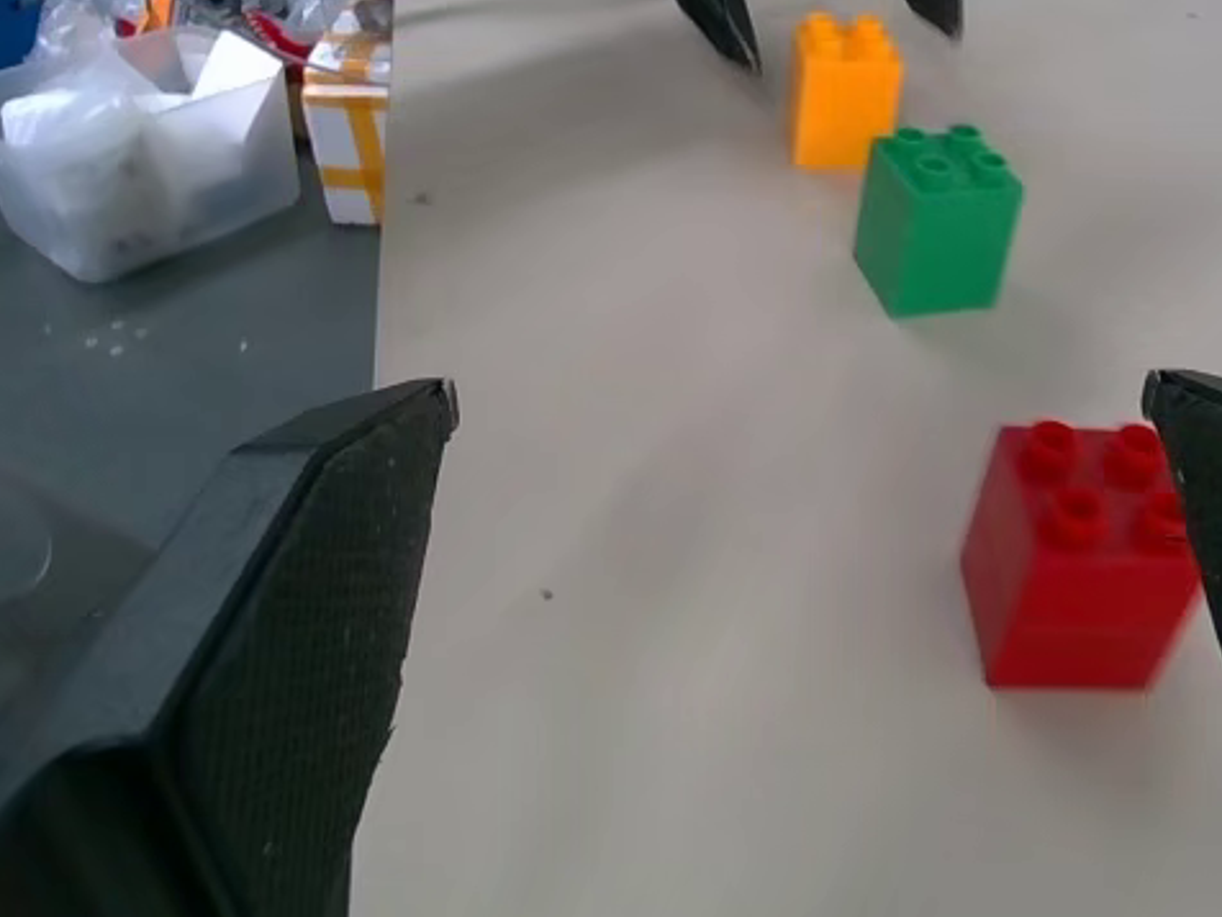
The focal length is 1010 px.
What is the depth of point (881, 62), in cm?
32.1
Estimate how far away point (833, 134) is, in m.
0.335
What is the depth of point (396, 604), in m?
0.086
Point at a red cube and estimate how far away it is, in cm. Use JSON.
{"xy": [1076, 553], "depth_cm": 15.9}
